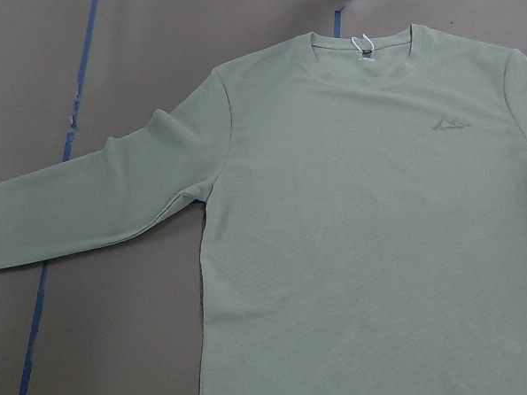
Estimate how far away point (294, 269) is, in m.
0.86
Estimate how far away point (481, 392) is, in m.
0.80
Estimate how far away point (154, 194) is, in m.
0.90
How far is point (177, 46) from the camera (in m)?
0.99
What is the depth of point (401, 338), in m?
0.82
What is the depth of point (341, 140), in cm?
93.4
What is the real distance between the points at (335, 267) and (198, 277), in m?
0.19
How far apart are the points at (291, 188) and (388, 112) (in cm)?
19.4
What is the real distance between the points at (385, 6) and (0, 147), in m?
0.64
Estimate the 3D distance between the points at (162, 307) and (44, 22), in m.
0.54
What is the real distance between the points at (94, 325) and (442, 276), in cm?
47.4
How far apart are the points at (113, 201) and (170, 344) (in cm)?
23.2
